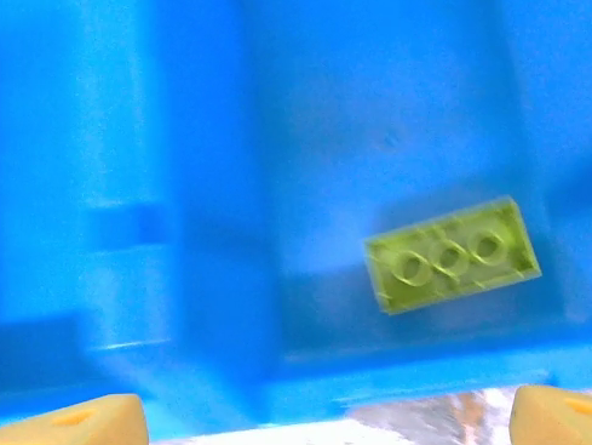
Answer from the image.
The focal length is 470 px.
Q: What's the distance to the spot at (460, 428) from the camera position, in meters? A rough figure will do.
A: Roughly 0.20 meters
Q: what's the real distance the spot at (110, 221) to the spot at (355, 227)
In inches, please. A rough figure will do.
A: Roughly 5 inches
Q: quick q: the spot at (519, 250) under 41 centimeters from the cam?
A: Yes
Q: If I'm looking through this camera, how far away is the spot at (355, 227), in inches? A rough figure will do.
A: Roughly 9 inches
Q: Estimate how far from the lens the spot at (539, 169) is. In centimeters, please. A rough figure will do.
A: Roughly 20 centimeters
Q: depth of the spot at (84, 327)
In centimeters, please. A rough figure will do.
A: Roughly 24 centimeters
